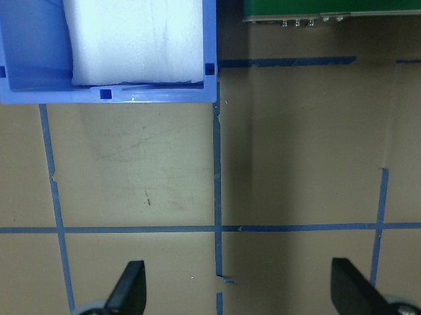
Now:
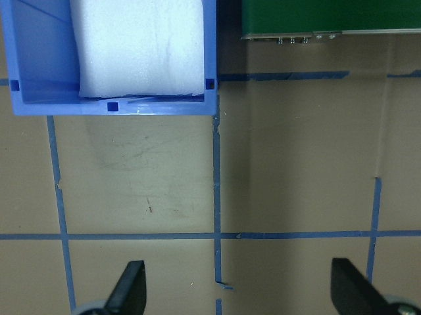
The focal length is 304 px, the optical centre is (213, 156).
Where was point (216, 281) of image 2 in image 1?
[217, 274]
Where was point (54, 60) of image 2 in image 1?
[44, 45]
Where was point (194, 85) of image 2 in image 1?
[193, 72]
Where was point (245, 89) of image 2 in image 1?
[247, 76]
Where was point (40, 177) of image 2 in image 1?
[34, 169]
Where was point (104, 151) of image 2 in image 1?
[99, 141]
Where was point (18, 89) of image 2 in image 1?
[4, 76]
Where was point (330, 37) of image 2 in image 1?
[338, 19]
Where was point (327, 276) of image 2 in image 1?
[330, 269]
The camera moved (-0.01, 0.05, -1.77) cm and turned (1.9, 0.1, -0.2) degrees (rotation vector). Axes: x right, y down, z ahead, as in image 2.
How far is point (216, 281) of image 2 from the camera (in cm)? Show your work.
Same point in image 1: (217, 274)
Lens distortion: small
Without the rotation = (217, 274) rotated by (-1.9, -0.1, 0.2) degrees = (216, 286)
Shift in y = 286 - 281 = 5 px, too small to triangulate
Depth ~ 48.6 cm
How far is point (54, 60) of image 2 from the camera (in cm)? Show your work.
Same point in image 1: (44, 45)
Lens distortion: small
Without the rotation = (44, 45) rotated by (-1.9, -0.1, 0.2) degrees = (46, 56)
Shift in x = 46 - 54 = -8 px, too small to triangulate
Depth ~ 35.1 cm
